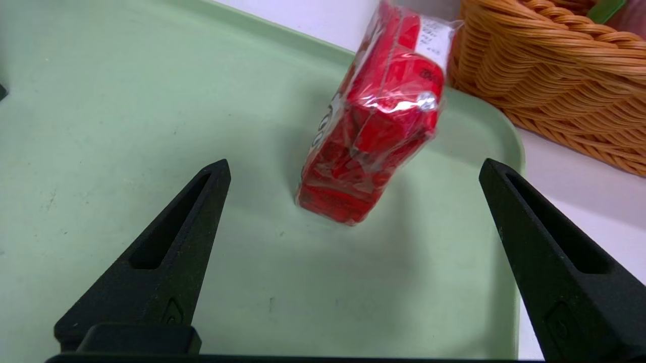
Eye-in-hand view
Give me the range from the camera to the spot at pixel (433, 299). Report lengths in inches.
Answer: 6.2 in.
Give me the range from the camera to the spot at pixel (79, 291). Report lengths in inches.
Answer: 5.3 in.
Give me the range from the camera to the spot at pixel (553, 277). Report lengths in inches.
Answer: 3.0 in.
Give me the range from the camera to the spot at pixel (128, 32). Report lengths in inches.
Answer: 7.7 in.
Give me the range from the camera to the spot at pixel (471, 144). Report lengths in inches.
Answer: 7.9 in.
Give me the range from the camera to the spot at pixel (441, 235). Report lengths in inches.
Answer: 6.8 in.
